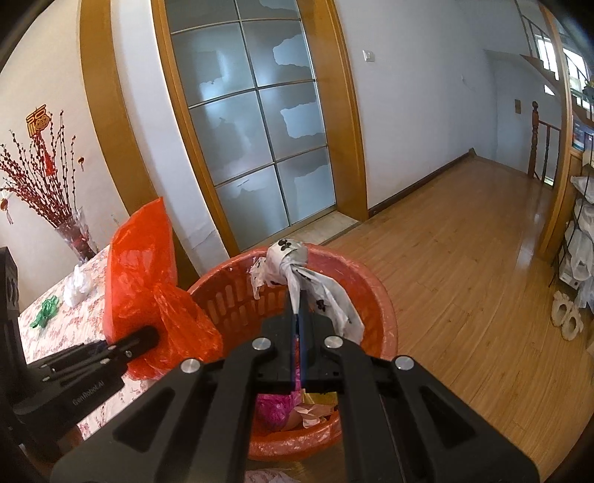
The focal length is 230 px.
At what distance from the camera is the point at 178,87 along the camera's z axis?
705 mm

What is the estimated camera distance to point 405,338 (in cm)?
88.7

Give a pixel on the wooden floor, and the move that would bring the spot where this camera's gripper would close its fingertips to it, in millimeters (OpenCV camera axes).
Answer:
(464,282), offset (961, 190, 896)

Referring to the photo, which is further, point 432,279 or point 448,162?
point 448,162

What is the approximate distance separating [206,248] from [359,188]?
108.7 cm

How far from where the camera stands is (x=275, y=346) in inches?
3.12

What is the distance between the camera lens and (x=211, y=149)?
3.919 ft

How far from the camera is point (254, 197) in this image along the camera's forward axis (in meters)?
1.484

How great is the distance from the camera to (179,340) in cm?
14.2

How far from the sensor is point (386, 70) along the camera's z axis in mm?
1222

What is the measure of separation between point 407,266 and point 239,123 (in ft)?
4.331

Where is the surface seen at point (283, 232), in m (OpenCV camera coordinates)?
(-0.092, -0.078, 1.725)

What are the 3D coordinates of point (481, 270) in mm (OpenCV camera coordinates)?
(1147, 170, 1053)

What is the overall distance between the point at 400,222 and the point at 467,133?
7.405ft

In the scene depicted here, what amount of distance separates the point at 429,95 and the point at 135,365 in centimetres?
251.7

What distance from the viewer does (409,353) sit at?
0.818 meters

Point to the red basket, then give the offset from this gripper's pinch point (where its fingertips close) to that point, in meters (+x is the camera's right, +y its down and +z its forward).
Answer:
(371, 294), offset (0.085, 0.021, 0.114)

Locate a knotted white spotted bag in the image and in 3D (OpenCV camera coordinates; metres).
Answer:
(297, 268), at (0.001, 0.013, 0.121)

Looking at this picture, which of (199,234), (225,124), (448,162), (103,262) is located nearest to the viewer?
(103,262)

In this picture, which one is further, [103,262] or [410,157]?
[410,157]
